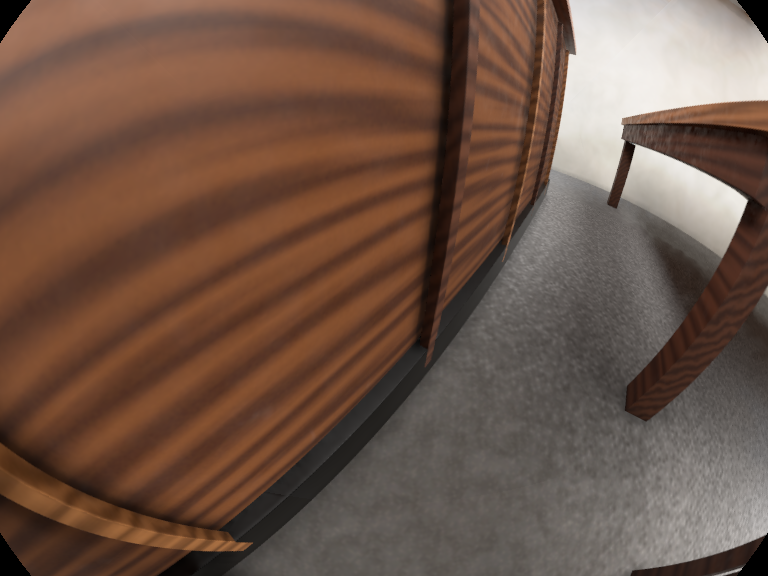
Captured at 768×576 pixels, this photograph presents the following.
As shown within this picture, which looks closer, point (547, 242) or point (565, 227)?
point (547, 242)

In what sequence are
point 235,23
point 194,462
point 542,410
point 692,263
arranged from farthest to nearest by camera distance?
point 692,263, point 542,410, point 194,462, point 235,23

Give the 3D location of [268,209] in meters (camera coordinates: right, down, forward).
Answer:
(-0.074, -0.051, 0.161)

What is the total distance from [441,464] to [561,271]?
0.857 metres

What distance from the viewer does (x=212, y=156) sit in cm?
11.5

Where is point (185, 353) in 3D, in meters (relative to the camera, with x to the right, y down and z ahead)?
(-0.132, 0.044, 0.146)

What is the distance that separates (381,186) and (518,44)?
517mm

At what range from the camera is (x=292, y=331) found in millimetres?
229

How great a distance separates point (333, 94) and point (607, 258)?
1414mm

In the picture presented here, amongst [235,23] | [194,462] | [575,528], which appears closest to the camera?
[235,23]

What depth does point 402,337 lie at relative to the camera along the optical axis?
1.491ft

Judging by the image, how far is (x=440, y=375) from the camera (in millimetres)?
597

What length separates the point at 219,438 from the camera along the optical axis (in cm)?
19.5

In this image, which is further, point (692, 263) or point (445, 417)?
point (692, 263)

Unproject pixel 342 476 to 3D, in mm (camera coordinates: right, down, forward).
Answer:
(-76, 347, 419)

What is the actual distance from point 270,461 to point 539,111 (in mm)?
1165

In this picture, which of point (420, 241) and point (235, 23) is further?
point (420, 241)

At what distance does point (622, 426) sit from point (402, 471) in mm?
557

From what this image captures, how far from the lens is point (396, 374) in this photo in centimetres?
46.6

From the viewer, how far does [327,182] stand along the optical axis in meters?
0.191

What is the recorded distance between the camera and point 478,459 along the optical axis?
1.443 ft

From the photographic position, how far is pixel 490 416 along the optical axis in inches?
20.12

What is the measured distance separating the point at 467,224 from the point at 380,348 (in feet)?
0.921
